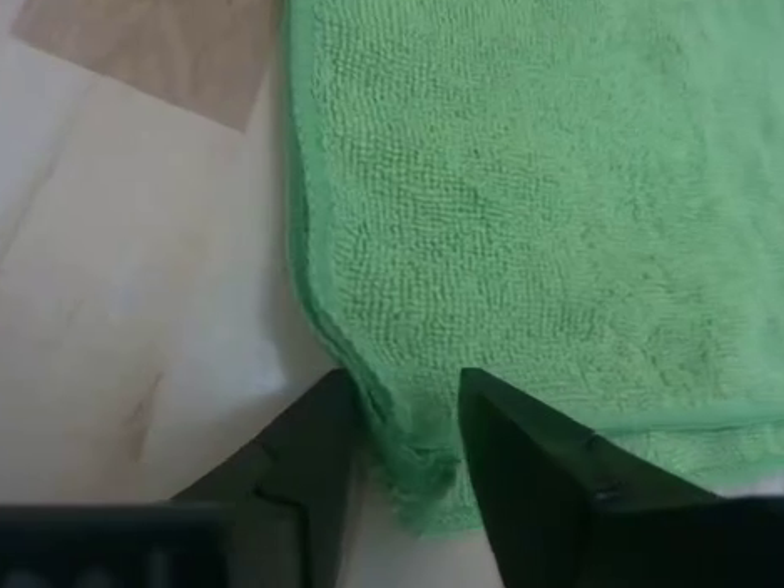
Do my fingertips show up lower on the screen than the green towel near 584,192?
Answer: Yes.
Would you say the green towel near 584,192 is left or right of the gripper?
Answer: Right!
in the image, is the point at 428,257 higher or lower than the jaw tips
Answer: The point at 428,257 is higher in the image.
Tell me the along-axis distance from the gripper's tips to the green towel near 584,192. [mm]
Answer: Something like 49 mm.
